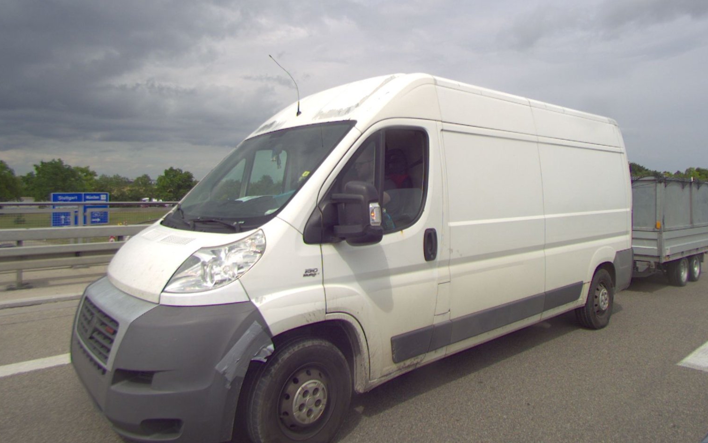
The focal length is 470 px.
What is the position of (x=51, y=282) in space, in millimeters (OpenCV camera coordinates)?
(-4550, 882, 7108)

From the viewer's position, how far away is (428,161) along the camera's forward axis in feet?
12.6

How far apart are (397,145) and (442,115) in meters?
0.47

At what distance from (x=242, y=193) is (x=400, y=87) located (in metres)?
1.81

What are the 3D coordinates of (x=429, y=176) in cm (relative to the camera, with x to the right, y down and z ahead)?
(62, -35, 380)

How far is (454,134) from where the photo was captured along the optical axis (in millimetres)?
3550

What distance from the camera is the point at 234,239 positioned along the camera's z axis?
3.03m

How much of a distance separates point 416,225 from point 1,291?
627cm

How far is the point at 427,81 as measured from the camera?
137 inches

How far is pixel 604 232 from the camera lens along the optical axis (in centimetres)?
520

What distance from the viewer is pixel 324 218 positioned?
112 inches

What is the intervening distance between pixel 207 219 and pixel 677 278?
764 cm

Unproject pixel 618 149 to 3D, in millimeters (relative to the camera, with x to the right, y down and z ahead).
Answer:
(3207, -835, 5582)

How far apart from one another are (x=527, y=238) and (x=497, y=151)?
0.81 m

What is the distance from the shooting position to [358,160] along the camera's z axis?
3.08 m

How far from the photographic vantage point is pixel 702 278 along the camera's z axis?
8.34 m

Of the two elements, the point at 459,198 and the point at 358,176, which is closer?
the point at 358,176

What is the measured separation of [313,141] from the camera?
15.7 feet

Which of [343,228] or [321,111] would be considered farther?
[321,111]

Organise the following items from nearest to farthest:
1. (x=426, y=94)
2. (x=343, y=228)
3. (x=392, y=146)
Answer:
(x=343, y=228), (x=426, y=94), (x=392, y=146)

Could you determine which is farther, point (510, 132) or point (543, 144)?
point (543, 144)

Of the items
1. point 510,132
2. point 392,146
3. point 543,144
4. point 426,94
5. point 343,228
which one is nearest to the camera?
point 343,228

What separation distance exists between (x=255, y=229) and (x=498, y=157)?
2.10 meters
